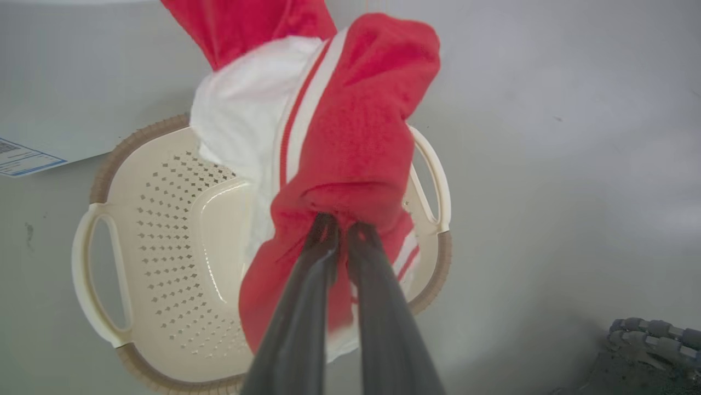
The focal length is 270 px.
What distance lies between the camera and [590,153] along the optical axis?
0.485 metres

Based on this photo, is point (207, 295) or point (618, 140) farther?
point (618, 140)

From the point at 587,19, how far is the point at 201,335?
903 millimetres

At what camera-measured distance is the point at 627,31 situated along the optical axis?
569 mm

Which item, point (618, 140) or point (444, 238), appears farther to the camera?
point (618, 140)

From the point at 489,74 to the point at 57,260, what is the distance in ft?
2.447

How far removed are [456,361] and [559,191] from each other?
13.15 inches

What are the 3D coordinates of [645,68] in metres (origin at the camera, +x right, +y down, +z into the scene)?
(0.651, -0.269, 0.549)

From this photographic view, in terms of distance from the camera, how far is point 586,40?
21.50 inches

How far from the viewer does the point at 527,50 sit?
0.519m

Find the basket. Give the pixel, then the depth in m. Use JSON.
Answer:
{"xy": [165, 219], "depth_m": 0.285}

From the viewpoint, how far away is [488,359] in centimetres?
39.9

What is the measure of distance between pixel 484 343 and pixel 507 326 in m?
0.047

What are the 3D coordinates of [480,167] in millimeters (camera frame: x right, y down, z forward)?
(224, -41, 455)

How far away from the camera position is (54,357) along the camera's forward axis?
1.083ft

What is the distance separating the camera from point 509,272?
1.398ft

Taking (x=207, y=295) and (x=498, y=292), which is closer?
(x=207, y=295)

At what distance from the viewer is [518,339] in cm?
40.9

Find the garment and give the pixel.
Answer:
(350, 136)
